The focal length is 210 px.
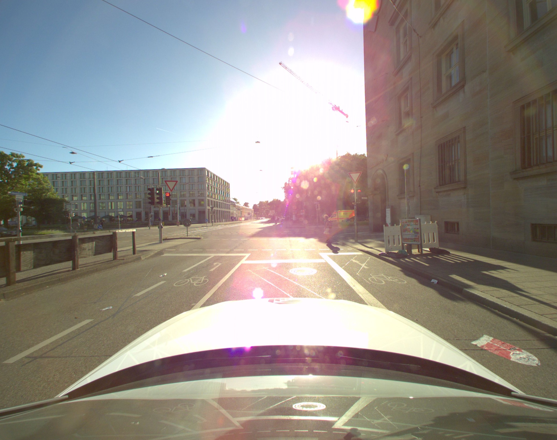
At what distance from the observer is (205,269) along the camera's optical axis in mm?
6555

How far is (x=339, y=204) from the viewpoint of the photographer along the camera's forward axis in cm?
4694

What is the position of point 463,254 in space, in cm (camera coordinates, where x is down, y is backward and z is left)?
(116, -678, -589)

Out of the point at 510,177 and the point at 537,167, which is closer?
the point at 537,167

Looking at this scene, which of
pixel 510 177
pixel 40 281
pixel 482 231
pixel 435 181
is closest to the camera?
pixel 40 281

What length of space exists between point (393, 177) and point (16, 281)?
670 inches

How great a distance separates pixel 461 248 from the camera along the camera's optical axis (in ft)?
25.4

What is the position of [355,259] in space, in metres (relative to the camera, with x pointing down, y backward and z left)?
(1.47, -7.58, -2.65)

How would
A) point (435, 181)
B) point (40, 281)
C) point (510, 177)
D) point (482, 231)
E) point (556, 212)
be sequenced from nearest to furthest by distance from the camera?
point (40, 281) < point (556, 212) < point (510, 177) < point (482, 231) < point (435, 181)

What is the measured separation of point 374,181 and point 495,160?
10.1 metres

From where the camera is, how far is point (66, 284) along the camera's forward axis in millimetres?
5124

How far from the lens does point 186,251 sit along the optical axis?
398 inches

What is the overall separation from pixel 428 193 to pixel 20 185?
220ft

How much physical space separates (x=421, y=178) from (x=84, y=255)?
14.8 metres

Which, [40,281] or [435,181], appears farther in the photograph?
[435,181]

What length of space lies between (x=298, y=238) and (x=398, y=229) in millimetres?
8939

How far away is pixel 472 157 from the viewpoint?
8.18 meters

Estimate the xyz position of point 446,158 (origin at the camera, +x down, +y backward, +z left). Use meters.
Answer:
(-2.73, -9.64, -7.57)

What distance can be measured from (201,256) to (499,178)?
37.0 ft

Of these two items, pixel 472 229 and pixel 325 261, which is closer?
pixel 325 261

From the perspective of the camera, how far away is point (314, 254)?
28.7 feet

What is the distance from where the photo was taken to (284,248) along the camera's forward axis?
10.8 meters

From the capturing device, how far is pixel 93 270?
6.09 metres
